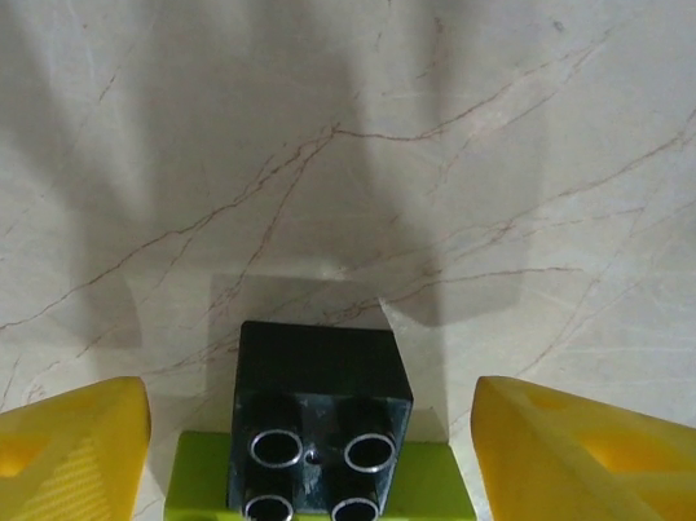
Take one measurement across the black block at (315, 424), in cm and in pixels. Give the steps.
Real size: about 3.0 cm
Endpoints: (233, 419), (403, 431)
Size in pixels = sqrt((403 - 233)^2 + (431 - 419)^2) = 170 px
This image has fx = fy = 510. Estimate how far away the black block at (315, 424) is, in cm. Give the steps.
Depth = focal length * real size / size in pixels = 510 * 3.0 / 170 = 9.0 cm
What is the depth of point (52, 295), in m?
0.098
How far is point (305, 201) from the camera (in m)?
0.093
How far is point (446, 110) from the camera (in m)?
0.087
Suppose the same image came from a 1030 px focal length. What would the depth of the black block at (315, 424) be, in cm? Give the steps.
Depth = focal length * real size / size in pixels = 1030 * 3.0 / 170 = 18.2 cm
